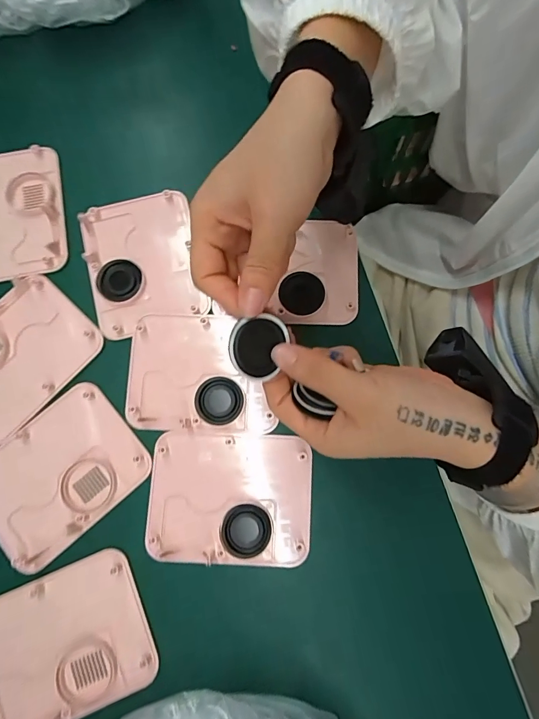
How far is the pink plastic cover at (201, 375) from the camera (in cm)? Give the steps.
Edge pixels: (126, 419), (276, 419)
True size ~ 12.4 cm
Size in the image = 276 - 126 = 150 px
Focal length ~ 390 px
Distance from the camera = focal length * true size / size in the image = 390 * 12.4 / 150 = 32.2 cm
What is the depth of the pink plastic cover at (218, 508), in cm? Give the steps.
Edge pixels: (149, 500), (311, 500)
True size ~ 12.7 cm
Size in the image = 311 - 149 = 162 px
Distance from the camera = focal length * true size / size in the image = 390 * 12.7 / 162 = 30.6 cm
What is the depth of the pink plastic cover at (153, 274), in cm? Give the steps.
Edge pixels: (100, 206), (131, 336)
True size ~ 11.7 cm
Size in the image = sqrt((131 - 100)**2 + (336 - 206)**2) = 134 px
Distance from the camera = focal length * true size / size in the image = 390 * 11.7 / 134 = 34.1 cm
